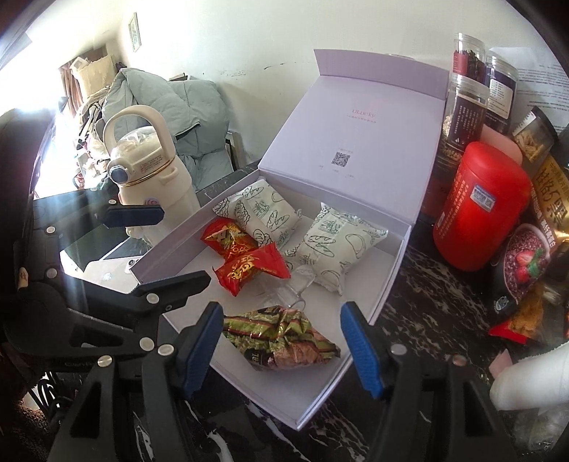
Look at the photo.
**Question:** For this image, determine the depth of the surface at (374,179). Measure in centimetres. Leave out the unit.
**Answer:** 24.5

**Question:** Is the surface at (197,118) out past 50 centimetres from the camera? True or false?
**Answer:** True

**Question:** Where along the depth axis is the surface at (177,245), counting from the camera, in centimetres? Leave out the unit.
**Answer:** 24.5

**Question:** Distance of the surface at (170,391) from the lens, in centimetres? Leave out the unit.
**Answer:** 5.0

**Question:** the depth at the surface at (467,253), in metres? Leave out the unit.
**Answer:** 0.211

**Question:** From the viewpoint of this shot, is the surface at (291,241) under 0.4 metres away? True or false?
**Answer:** True

